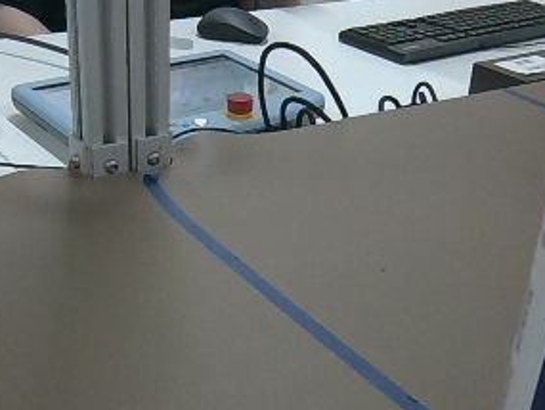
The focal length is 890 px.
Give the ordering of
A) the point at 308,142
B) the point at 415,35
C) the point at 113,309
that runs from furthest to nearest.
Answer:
the point at 415,35
the point at 308,142
the point at 113,309

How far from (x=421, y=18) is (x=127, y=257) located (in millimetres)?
1030

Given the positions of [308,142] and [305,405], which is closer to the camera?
[305,405]

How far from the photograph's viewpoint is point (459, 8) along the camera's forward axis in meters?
1.59

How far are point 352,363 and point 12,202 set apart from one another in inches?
10.40

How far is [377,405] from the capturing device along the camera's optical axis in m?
0.41

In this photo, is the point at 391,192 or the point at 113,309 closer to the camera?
the point at 113,309

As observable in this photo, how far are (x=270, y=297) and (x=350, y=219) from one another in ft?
0.38

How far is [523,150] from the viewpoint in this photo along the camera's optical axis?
71.9cm

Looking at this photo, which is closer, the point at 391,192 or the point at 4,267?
the point at 4,267

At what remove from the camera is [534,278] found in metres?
0.23

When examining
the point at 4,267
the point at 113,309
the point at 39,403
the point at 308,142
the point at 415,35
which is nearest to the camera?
the point at 39,403

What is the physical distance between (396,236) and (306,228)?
5.8 centimetres

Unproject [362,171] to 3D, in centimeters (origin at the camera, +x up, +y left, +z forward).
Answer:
(2.4, -6.6, 66.1)

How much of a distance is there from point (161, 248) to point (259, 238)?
6.2 centimetres

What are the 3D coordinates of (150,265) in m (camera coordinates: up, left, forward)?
(-0.035, 0.072, 0.519)

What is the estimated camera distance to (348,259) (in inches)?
21.27

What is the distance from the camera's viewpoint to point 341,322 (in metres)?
0.48

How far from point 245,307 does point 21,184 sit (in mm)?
207

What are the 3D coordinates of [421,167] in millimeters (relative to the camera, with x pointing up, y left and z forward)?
(28, -112, 675)

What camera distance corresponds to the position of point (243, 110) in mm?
946

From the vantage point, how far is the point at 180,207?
23.13 inches

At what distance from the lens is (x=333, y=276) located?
1.707 ft
